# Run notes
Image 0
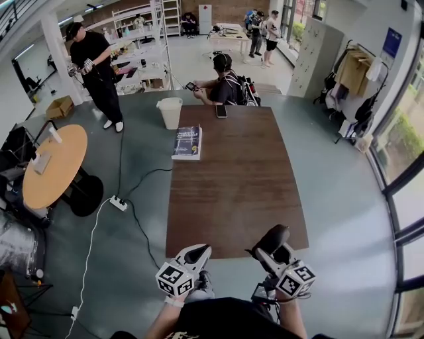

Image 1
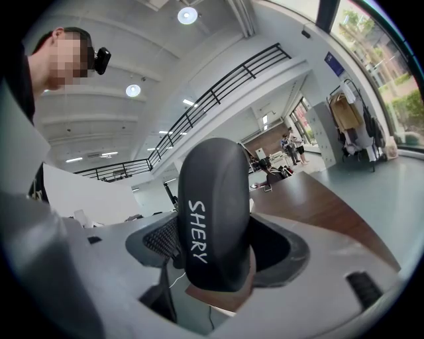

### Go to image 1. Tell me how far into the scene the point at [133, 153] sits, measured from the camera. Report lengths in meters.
7.03 m.

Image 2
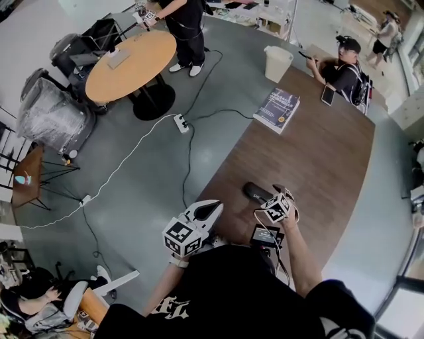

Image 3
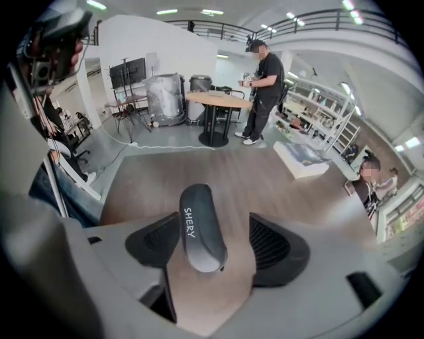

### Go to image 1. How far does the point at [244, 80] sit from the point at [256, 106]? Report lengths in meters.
1.02 m.

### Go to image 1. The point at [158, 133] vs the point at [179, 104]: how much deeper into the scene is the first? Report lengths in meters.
1.49 m.

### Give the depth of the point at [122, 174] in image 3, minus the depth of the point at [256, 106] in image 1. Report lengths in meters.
-2.77 m.

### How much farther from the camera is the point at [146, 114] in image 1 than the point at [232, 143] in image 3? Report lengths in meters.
3.03 m.

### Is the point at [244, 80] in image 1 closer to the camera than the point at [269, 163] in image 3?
No.

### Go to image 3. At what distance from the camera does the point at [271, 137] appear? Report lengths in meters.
2.34 m.

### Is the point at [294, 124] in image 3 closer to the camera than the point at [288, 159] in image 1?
Yes.

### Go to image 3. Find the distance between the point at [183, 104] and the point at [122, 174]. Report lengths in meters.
2.76 m.

